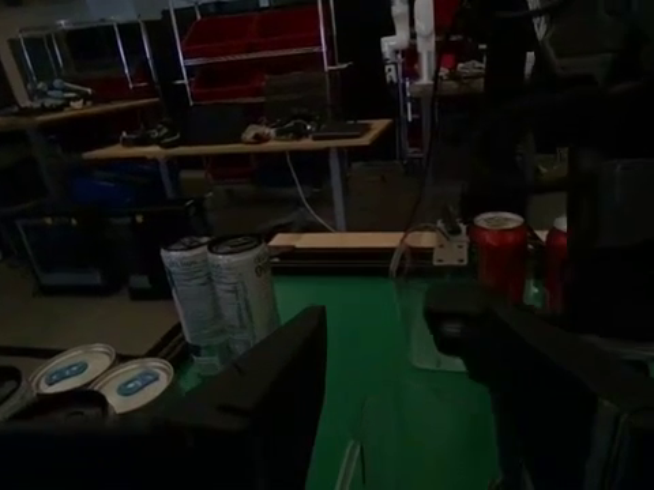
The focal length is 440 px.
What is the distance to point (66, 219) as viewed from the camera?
8.409 ft

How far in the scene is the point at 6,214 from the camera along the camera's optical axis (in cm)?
315.7

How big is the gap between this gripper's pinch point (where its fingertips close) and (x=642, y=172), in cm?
10.6

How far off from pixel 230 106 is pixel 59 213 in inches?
44.75

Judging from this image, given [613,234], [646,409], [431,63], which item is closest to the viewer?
[646,409]

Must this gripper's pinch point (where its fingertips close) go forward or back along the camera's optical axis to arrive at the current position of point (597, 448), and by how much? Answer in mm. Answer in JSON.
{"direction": "back", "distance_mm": 48}

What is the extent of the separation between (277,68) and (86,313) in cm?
213.0

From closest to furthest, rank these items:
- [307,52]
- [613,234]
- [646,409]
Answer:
1. [646,409]
2. [613,234]
3. [307,52]

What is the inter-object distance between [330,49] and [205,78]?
999 mm

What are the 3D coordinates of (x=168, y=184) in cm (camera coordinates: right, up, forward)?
(-103.9, 40.0, 299.9)

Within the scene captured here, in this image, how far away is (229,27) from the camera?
132.97 inches

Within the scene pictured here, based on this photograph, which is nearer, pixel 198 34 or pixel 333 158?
pixel 333 158

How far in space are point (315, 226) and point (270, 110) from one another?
846mm

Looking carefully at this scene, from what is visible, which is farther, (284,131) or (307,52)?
(307,52)

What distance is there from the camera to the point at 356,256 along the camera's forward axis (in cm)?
72.4

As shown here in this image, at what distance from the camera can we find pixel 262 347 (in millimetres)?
82

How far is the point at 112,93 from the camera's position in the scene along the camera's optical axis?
373.8cm

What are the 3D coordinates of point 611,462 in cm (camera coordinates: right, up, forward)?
(3.9, -3.0, 5.7)

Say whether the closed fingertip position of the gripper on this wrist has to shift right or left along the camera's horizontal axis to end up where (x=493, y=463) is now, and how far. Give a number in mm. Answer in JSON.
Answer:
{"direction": "right", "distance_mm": 117}

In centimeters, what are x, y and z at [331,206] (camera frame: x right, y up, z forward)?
(3.8, 25.7, 293.8)

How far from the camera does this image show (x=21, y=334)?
2359mm

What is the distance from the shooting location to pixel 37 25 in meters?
4.30

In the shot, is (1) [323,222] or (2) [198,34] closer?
(1) [323,222]

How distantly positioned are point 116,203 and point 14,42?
274.0cm

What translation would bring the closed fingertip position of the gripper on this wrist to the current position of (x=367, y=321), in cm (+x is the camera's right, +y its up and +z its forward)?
(3.3, -7.8, 45.4)

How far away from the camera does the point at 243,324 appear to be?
0.44 m

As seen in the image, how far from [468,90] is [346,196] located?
0.91 meters
